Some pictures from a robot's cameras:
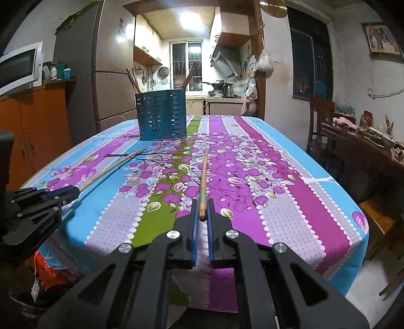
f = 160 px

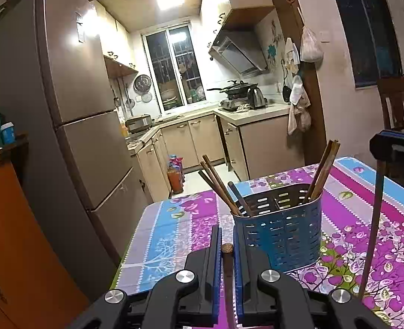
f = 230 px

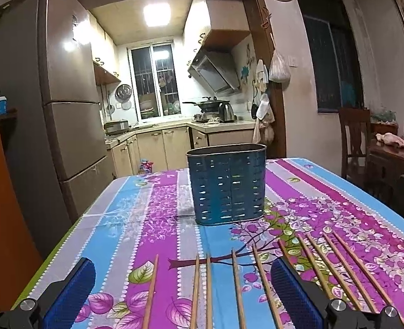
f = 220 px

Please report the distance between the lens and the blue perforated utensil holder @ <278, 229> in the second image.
33 cm
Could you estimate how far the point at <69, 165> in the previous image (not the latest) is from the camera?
78 cm
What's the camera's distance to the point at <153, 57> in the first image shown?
224 cm
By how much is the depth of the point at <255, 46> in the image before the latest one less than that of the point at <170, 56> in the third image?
131 cm
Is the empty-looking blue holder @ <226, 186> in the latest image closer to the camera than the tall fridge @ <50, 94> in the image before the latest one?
yes
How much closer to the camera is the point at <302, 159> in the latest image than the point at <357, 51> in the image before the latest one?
56 cm
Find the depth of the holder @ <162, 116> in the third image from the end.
40 cm
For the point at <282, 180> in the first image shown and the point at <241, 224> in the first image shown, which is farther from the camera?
the point at <282, 180> in the first image shown
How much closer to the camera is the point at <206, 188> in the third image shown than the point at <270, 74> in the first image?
88 cm
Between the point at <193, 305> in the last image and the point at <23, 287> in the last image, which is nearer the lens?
the point at <193, 305> in the last image
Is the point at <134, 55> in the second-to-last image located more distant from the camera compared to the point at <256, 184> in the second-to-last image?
yes
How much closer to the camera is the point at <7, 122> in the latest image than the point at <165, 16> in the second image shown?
218 cm
